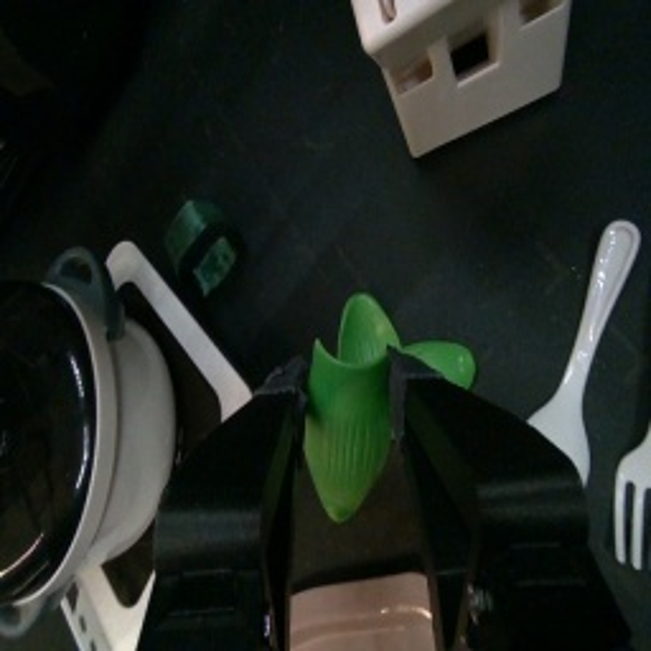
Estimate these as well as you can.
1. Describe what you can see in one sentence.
My black gripper fingers are around a green leaf-like object above a dark surface, with a white pot with a dark lid on the left, a white slotted holder at the top, and a white spoon and fork on the right.
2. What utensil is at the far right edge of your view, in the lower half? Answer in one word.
Fork
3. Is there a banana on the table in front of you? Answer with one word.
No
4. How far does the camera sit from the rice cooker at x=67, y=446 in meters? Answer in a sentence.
In camera coordinates, the rice cooker at x=67, y=446 has a depth of 0.162 m.
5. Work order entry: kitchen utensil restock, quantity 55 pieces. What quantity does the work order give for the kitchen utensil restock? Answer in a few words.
55 pieces
